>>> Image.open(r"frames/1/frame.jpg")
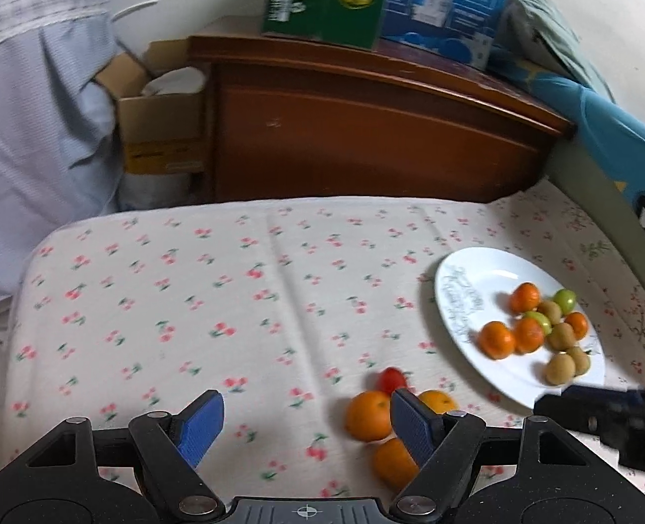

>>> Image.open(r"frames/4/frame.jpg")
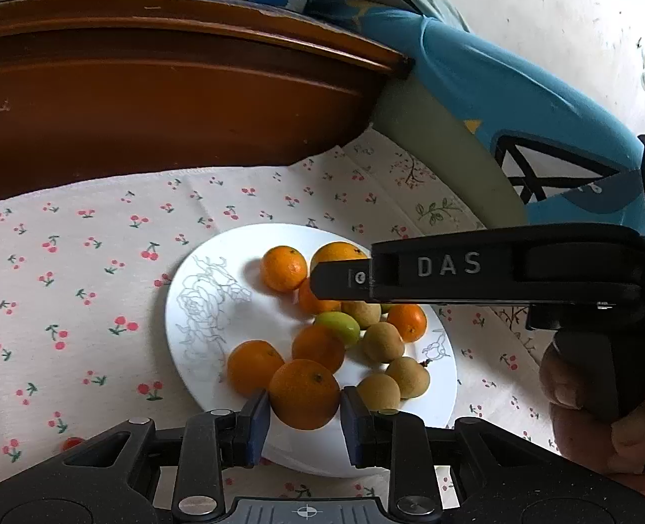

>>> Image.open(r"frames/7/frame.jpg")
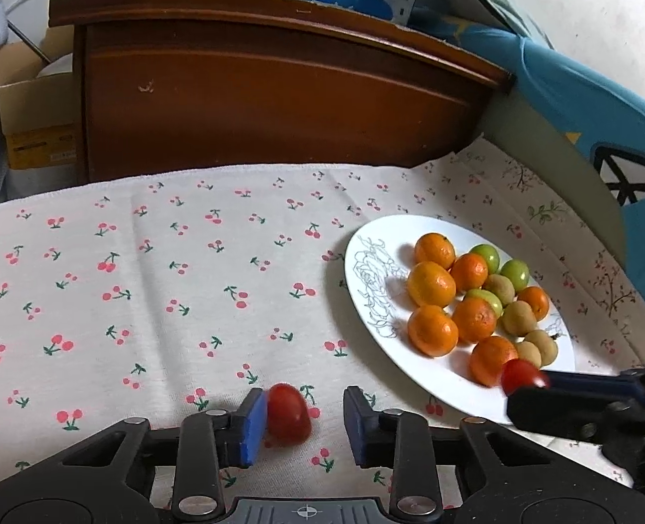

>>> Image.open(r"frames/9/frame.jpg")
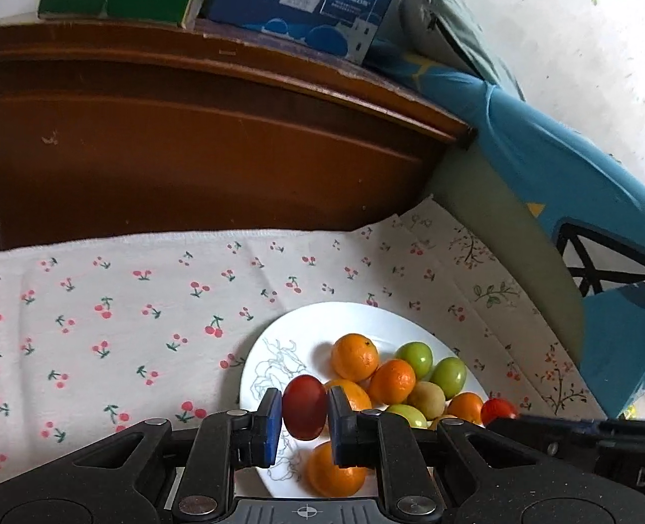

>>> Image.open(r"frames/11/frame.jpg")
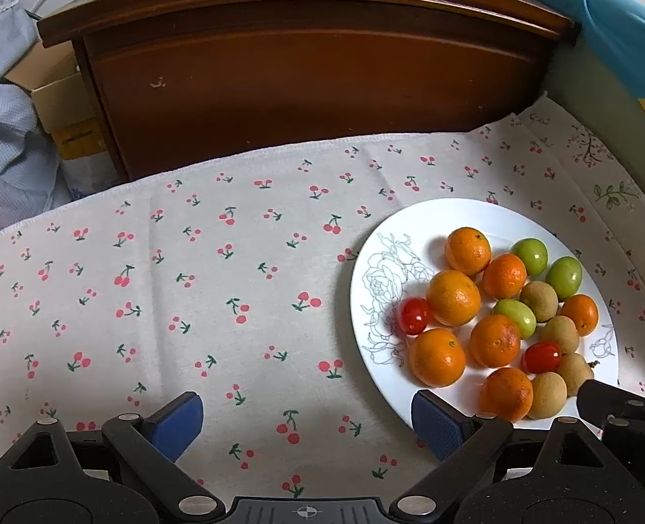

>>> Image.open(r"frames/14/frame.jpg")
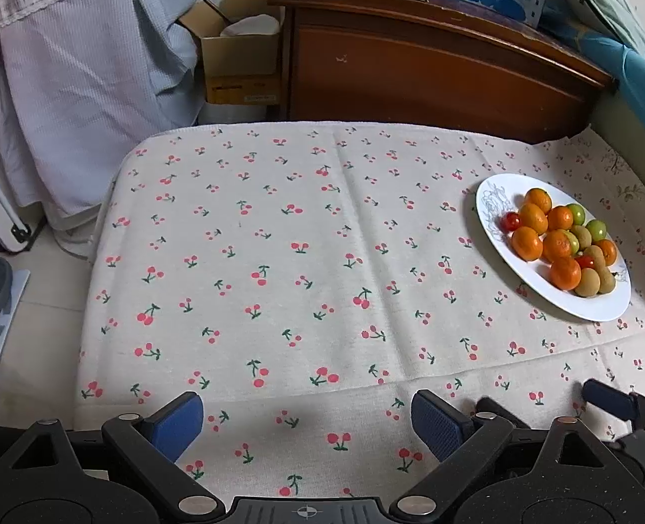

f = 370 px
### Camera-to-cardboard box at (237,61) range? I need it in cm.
Approx. 54.2 cm

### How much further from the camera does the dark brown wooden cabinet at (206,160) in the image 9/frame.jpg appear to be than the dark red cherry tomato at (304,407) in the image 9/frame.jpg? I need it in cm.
Approx. 17.2 cm

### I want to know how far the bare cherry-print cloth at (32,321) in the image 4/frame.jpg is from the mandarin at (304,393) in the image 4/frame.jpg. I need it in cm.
Approx. 17.2 cm

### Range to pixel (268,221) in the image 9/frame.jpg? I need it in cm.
Approx. 37.5 cm

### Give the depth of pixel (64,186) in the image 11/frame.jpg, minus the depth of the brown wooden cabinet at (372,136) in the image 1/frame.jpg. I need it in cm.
6.4 cm

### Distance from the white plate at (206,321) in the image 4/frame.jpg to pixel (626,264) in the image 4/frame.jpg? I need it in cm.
Approx. 20.7 cm

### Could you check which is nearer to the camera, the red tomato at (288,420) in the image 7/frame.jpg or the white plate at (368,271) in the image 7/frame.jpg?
The red tomato

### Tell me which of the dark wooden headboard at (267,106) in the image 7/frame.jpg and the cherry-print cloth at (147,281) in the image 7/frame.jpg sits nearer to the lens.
The cherry-print cloth

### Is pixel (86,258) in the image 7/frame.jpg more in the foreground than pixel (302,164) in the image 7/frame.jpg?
Yes

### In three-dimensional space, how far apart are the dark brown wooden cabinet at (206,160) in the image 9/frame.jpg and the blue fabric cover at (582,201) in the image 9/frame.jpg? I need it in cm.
Approx. 32.7 cm

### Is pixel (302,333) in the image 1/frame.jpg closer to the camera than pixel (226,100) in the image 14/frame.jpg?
Yes

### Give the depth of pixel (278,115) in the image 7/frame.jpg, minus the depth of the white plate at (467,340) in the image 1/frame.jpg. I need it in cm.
7.4 cm

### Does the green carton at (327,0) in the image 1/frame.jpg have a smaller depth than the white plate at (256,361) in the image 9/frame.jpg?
No

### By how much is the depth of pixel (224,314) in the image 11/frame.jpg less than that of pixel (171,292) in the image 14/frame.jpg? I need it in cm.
3.4 cm

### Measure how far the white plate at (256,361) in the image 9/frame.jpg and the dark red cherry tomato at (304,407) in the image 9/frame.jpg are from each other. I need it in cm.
Approx. 9.3 cm

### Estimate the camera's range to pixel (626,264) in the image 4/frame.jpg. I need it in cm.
Approx. 6.5 cm

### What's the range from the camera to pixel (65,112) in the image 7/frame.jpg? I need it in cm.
Approx. 37.0 cm

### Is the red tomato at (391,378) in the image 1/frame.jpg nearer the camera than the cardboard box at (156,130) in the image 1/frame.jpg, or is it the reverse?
The red tomato

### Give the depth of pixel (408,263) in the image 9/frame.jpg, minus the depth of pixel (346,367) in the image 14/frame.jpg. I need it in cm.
14.1 cm

